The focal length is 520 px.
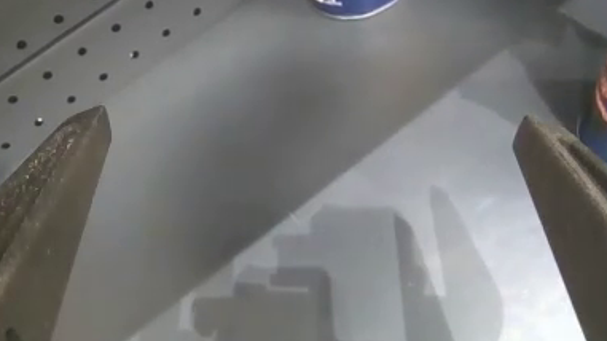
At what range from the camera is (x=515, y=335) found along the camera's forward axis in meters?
0.229

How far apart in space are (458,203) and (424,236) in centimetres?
2.4

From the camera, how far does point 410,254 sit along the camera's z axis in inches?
9.96

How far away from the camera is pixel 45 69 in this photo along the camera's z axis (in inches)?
11.86

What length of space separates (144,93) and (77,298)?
13.6 cm

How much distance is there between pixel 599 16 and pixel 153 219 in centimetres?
27.6

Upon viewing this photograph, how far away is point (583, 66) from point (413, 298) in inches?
6.26

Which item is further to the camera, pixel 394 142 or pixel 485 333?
pixel 394 142

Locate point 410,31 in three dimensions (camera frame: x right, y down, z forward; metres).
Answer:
(0.065, -0.085, 0.322)

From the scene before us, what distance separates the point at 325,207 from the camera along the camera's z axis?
0.272 metres

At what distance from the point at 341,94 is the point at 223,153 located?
7.6cm

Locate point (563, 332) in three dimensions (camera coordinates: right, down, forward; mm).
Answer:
(108, 67, 226)

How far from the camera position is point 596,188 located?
0.330ft

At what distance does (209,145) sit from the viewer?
0.999 feet

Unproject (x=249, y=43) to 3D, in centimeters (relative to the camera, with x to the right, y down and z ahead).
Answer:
(-3.6, -8.3, 33.9)

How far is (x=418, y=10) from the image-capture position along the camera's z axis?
1.079 ft

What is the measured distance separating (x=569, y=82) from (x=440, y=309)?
14.3cm

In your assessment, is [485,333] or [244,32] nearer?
[485,333]

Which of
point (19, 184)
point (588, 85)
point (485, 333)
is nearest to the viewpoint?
point (19, 184)

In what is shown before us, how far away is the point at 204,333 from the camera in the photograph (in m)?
0.250

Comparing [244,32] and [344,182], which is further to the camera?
[244,32]

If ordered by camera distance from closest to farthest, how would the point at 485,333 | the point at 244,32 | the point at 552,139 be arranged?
the point at 552,139 → the point at 485,333 → the point at 244,32

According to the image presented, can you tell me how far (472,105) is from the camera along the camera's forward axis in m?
0.287
